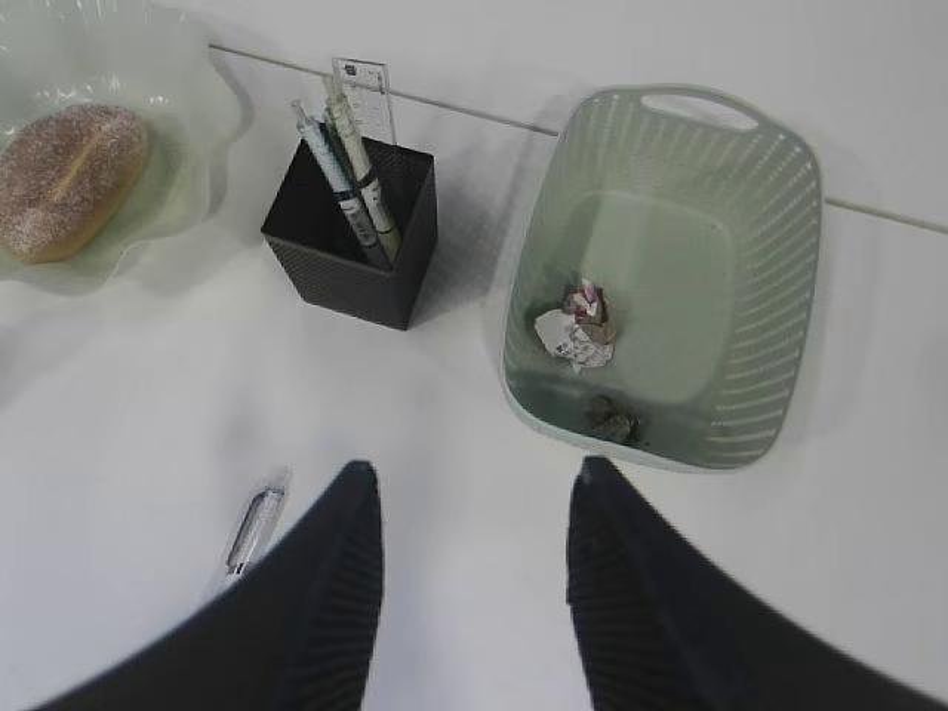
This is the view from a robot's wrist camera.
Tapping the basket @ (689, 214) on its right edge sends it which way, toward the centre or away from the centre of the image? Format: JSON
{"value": "toward the centre"}
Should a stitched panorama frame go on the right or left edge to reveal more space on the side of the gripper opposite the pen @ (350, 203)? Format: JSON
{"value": "right"}
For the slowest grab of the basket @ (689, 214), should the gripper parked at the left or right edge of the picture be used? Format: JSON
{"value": "left"}
